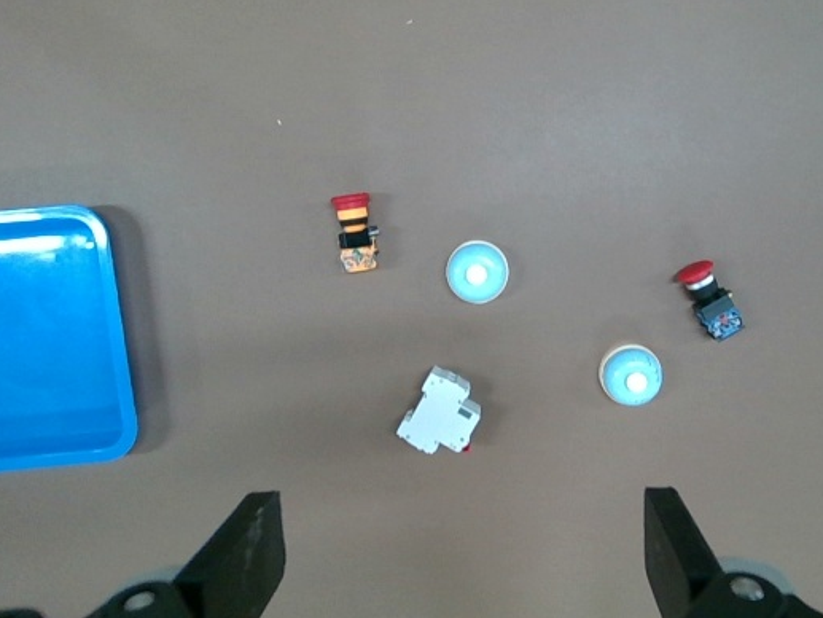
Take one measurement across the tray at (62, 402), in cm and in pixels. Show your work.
True span ≈ 26.5 cm
Edge pixels: (63, 206), (63, 464)
Span in the image = 464 - 206 = 258 px
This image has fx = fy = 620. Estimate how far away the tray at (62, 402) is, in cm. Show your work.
Distance from the camera = focal length · true span / span in the image = 620 · 26.5 / 258 = 63.7 cm
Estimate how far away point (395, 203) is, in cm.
63.7
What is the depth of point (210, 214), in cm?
63.6
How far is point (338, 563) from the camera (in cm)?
67.3
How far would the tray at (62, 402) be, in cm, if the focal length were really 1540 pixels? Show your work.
Distance from the camera = focal length · true span / span in the image = 1540 · 26.5 / 258 = 158.2 cm
